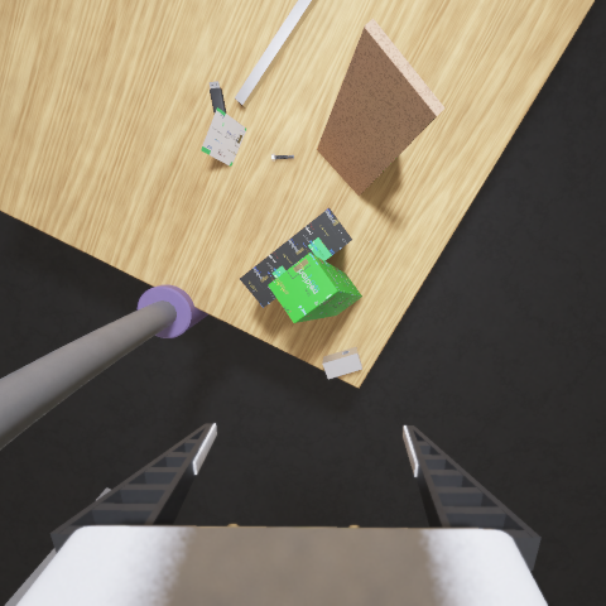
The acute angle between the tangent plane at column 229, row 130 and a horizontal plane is 63 deg.
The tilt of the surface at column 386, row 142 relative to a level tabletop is 71 deg.
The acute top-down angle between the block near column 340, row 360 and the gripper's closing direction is 19 deg.
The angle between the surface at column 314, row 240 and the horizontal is 0 deg.
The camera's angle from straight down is 15 deg.
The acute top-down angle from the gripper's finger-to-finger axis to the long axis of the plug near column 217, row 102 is 81 deg.
